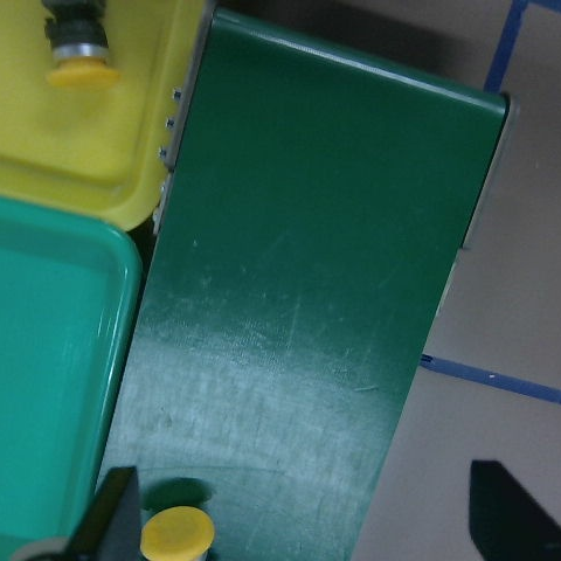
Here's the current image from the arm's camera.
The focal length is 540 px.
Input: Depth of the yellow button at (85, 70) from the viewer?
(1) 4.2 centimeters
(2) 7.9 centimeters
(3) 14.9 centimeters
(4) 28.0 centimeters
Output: 4
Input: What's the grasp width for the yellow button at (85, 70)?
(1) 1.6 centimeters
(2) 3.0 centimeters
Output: 1
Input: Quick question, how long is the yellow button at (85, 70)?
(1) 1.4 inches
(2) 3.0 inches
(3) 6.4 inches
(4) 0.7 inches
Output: 1
